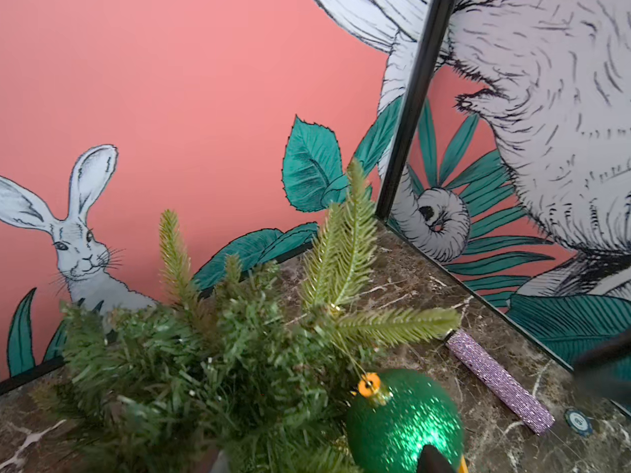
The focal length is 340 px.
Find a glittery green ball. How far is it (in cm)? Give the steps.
Pixel: (407, 417)
Edge pixels: (365, 472), (445, 392)
Size in the image = √((445 - 365)² + (472 - 392)²) = 113 px
True size ≈ 5.4 cm
Depth = focal length · true size / size in the image = 340 · 5.4 / 113 = 16.2 cm
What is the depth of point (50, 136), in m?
0.397
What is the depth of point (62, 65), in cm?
36.8
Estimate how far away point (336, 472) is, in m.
0.162
